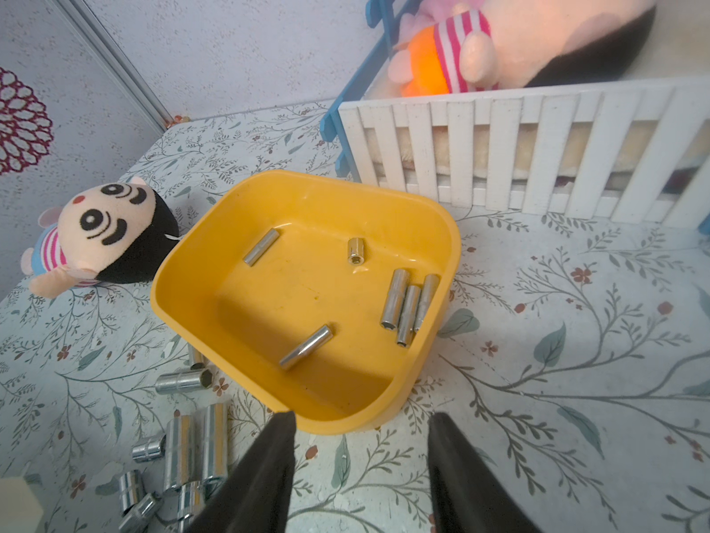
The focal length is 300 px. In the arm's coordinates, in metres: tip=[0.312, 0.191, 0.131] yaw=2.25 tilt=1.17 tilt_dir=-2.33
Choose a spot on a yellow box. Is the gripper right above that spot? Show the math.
Yellow box: pixel (243, 312)
Where the gripper would land: (417, 477)
Offset right in the image ≈ -0.157 m
Offset up in the image ≈ 0.130 m
Image right, in the arm's axes = (cos(yaw), sin(yaw)) = (cos(2.25), sin(2.25)) = (-0.628, 0.778)
Image up, in the arm's axes = (-sin(yaw), cos(yaw)) = (-0.778, -0.628)
Move = offset right * image right + offset up * image up = -0.157 * (-0.628, 0.778) + 0.130 * (-0.778, -0.628) = (-0.003, -0.204) m
Goal = tip + move = (0.312, 0.191) + (-0.003, -0.204) = (0.309, -0.013) m
Distance to move = sqrt((-0.003)^2 + (-0.204)^2) = 0.204 m
Lined up (within 0.02 m)? 0.204 >= 0.02, so no
